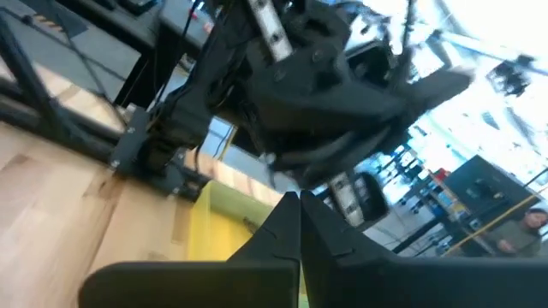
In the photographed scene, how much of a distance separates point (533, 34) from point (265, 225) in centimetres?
428.5

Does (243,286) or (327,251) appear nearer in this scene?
(243,286)

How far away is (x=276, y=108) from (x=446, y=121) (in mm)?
4608

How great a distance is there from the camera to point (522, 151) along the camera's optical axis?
3.321 metres

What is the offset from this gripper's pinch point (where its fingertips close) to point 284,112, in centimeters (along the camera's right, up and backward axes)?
(-0.4, 4.1, -3.4)

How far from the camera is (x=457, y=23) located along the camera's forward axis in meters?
3.352

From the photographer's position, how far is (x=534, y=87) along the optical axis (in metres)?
3.198

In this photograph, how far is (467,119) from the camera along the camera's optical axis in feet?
12.434

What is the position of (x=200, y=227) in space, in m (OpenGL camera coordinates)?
(-0.111, -0.113, -0.436)

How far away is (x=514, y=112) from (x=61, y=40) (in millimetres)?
4832

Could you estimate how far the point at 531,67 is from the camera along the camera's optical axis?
305.8 cm

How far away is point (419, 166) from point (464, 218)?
1.536 m

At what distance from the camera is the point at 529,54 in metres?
3.063

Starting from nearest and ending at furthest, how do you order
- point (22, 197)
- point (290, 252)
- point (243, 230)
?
point (290, 252) → point (22, 197) → point (243, 230)

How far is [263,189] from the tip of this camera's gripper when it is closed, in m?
0.645

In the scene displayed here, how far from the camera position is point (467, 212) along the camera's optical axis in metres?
2.511

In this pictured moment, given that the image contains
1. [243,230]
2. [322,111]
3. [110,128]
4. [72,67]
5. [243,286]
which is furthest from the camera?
[72,67]

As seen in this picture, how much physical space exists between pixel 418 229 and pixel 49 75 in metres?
3.422

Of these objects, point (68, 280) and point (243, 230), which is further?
point (243, 230)

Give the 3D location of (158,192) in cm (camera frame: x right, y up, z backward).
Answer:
(-19.8, -6.6, -48.6)

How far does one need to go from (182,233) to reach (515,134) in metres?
4.405

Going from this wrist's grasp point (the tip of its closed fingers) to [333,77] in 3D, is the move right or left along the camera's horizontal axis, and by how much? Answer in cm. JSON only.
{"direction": "right", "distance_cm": 2.1}

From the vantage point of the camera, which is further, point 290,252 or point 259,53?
point 259,53

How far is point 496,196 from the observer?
239.3cm

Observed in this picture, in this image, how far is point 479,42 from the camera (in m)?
3.299

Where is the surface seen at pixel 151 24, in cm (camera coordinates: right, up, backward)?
(-39.2, 42.7, -89.6)

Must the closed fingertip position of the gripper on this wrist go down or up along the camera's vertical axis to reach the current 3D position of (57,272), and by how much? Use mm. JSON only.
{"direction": "down", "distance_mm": 110}
